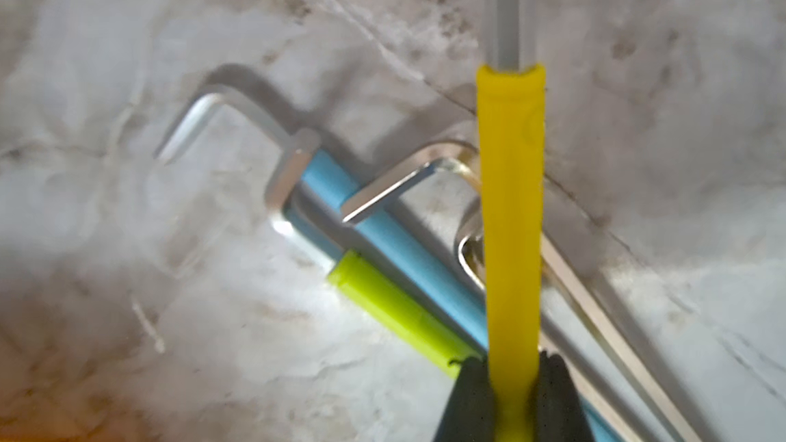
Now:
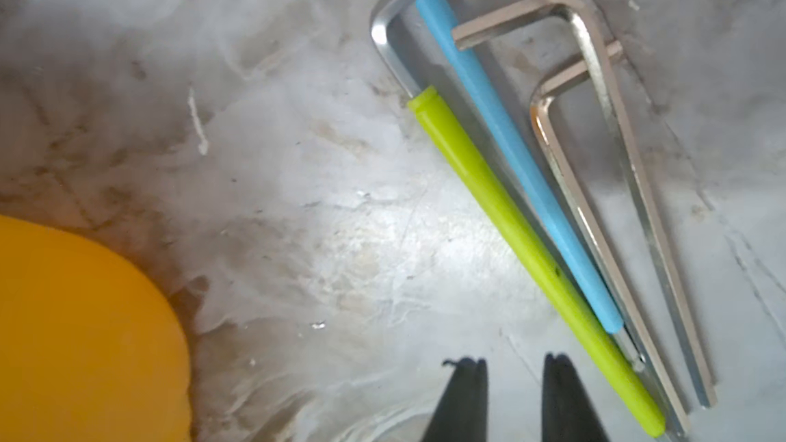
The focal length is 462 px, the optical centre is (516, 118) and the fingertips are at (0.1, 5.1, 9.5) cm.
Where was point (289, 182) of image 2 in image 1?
[247, 363]
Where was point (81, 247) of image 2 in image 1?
out of view
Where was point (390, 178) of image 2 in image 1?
[341, 342]
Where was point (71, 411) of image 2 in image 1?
out of view
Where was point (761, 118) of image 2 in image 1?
[719, 206]
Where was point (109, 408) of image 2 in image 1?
out of view
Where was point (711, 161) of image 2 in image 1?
[675, 263]
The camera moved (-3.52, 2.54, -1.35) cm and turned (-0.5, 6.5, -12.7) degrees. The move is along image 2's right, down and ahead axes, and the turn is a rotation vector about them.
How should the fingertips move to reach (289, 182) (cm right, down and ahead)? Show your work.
Match in image 1: (247, 363)
Lens distortion: small
Corrected for the turn = (247, 363) rotated by (0.5, -6.5, 12.7) degrees = (121, 302)
Parallax in x = 121 − 289 = -168 px
Pixels from centre = 121 − 516 = -395 px
Depth = (focal length × move right − pixels from centre × move ahead) ÷ parallax = (462 × (-3.52) − (-395) × (-1.35)) ÷ (-168) = (-1626.24 − 533.25) ÷ (-168) = -2159.49 ÷ (-168) = 12.9 cm
Right of the camera = (x − centre x) × depth ÷ focal length = (289 − 516) × 12.9 ÷ 462 = -6.3 cm
Down from the camera = (y − centre y) × depth ÷ focal length = (182 − 118) × 12.9 ÷ 462 = 1.8 cm
From the fingertips = (right, down, depth) − fingertips = (-6.3, 1.8, 12.9) − (0.1, 5.1, 9.5) = (-6.4, -3.3, 3.4) cm
Would the fingertips close on that exact spot? no
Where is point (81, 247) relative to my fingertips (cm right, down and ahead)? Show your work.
Match in image 1: out of view, so can't triangulate
Depth ≈ 12.8 cm
Right of the camera ≈ -12.1 cm
Down from the camera ≈ 3.4 cm
From the fingertips = (right, down, depth) − fingertips = (-12.1, 3.4, 12.8) − (0.1, 5.1, 9.5) = (-12.2, -1.7, 3.3) cm
Would the fingertips close on that exact spot? no
